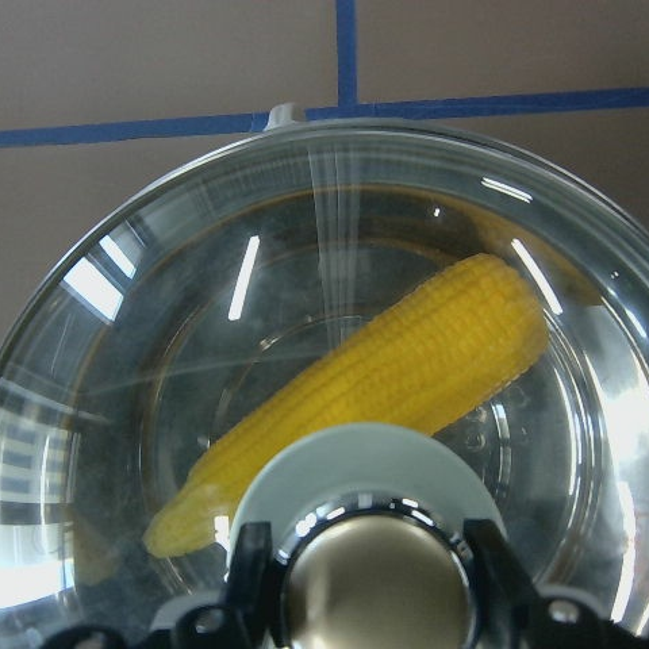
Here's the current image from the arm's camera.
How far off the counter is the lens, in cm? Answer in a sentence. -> It's 32.1 cm up.
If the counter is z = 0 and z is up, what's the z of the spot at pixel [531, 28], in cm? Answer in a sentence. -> It's 0.0 cm up.
